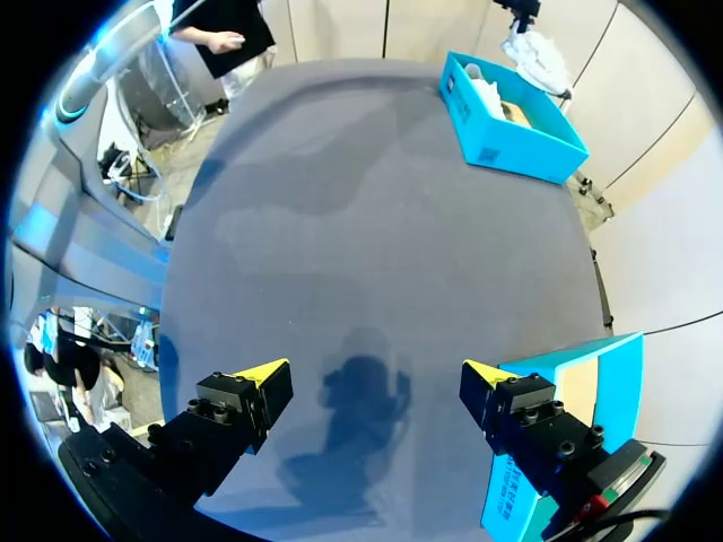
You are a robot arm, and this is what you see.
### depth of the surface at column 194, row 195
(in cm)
The camera is 41 cm from the surface at column 194, row 195.

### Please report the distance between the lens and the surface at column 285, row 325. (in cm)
That's 35 cm.

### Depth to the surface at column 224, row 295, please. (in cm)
Roughly 35 cm.

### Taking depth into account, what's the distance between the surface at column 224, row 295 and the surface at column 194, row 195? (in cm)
Estimated: 27 cm.

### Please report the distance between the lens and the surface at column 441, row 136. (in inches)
Its depth is about 19 in.

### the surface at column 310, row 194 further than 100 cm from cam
no

